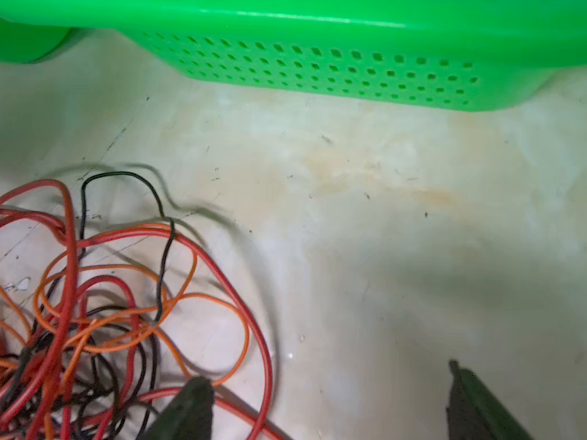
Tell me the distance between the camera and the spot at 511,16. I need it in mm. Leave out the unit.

71

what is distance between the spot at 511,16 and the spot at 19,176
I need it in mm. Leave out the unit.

255

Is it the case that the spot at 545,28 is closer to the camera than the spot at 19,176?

Yes

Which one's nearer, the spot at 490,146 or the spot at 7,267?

spot at 490,146

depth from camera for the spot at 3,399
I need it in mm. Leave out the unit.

150

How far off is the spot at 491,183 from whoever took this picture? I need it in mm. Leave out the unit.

155

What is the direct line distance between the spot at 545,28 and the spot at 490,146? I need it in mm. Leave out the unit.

96

